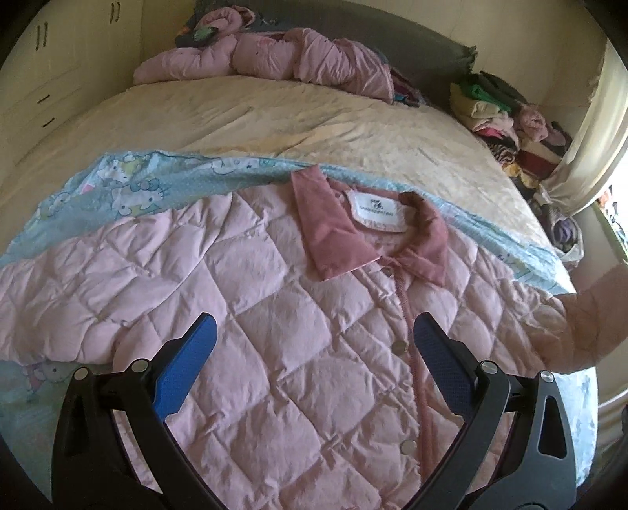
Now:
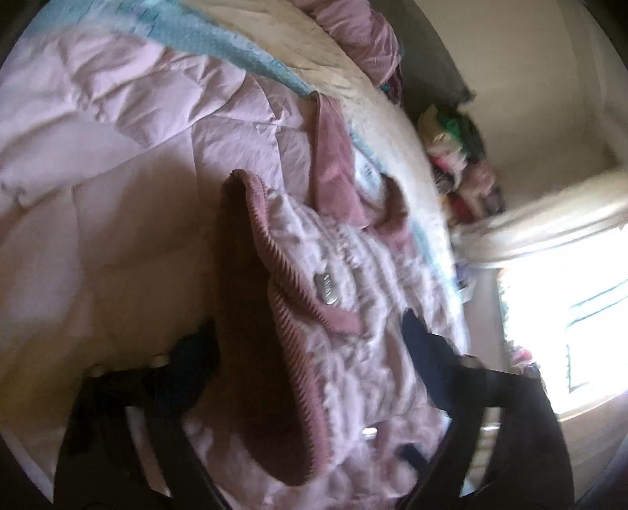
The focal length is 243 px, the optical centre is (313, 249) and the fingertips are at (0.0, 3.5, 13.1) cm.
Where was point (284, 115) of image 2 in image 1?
[267, 212]
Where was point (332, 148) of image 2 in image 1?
[315, 214]
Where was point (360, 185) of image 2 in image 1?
[371, 221]
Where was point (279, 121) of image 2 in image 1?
[264, 219]
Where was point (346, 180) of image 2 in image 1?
[341, 230]
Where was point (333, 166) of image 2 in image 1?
[321, 227]
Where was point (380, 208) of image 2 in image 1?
[405, 230]
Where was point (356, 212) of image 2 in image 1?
[361, 252]
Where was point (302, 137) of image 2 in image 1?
[287, 220]
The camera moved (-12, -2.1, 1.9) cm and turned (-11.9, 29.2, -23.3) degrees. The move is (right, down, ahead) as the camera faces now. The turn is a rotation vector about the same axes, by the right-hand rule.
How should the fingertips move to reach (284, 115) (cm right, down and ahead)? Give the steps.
In image 1: (267, 212)
Lens distortion: noticeable, but triangulation still works here
Without the rotation = (267, 212) rotated by (11.9, -29.2, 23.3) degrees = (144, 89)
Shift in x = 144 − 284 = -140 px
Pixels from centre = 144 − 313 = -169 px
Depth = (focal length × move right − pixels from centre × move ahead) / shift = (243 × (-12) − (-169) × 1.9) / (-140) = (-2916 − (-321.1)) / (-140) = -2594.9 / (-140) = 18.5 cm
Right of the camera ≈ -2.5 cm
Down from the camera ≈ -11.6 cm
Offset = (right, down, depth) − fingertips = (-2.5, -11.6, 18.5) − (0.0, 3.5, 13.1) = (-2.5, -15.1, 5.4) cm
Would closing now pinch that exact spot? no
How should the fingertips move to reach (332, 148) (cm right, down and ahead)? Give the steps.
In image 1: (315, 214)
Lens distortion: small
Without the rotation = (315, 214) rotated by (11.9, -29.2, 23.3) degrees = (209, 129)
Shift in x = 209 − 332 = -123 px
Pixels from centre = 209 − 313 = -104 px
Depth = (focal length × move right − pixels from centre × move ahead) / shift = (243 × (-12) − (-104) × 1.9) / (-123) = (-2916 − (-197.6)) / (-123) = -2718.4 / (-123) = 22.1 cm
Right of the camera ≈ 1.8 cm
Down from the camera ≈ -9.9 cm
Offset = (right, down, depth) − fingertips = (1.8, -9.9, 22.1) − (0.0, 3.5, 13.1) = (1.8, -13.4, 9.0) cm
Would closing now pinch that exact spot? no
